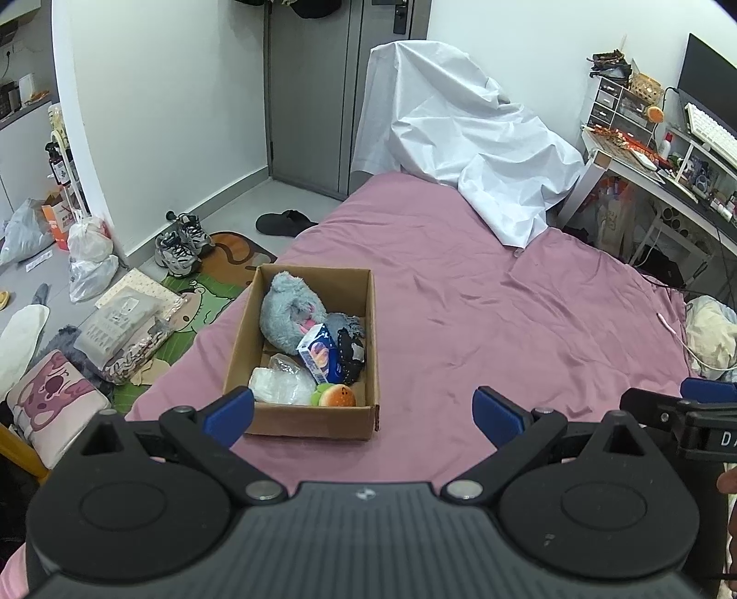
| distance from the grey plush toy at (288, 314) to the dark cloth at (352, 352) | 91 mm |
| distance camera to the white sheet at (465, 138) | 861 mm |
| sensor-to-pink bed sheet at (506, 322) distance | 510 mm |
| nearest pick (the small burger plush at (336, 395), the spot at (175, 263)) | the small burger plush at (336, 395) |
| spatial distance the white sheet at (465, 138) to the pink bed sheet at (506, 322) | 619 mm |
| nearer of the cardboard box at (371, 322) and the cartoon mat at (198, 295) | the cardboard box |
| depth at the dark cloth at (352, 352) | 419 mm |
